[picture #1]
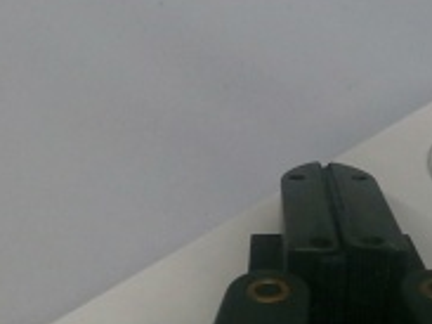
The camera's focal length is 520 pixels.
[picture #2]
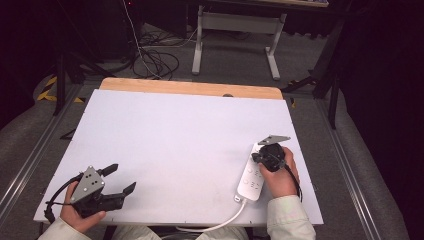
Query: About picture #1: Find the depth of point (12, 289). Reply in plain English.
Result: The estimated depth of point (12, 289) from the camera is 137 mm.
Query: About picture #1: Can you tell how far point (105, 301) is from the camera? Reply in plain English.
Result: The distance from the camera to point (105, 301) is 104 mm.
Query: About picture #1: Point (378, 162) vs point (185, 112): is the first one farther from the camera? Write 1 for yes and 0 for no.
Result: 0
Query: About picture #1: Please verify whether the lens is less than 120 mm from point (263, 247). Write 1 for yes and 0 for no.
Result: 1
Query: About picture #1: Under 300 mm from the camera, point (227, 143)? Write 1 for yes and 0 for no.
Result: 1
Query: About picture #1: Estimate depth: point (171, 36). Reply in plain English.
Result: The photo places point (171, 36) at a depth of 167 mm.
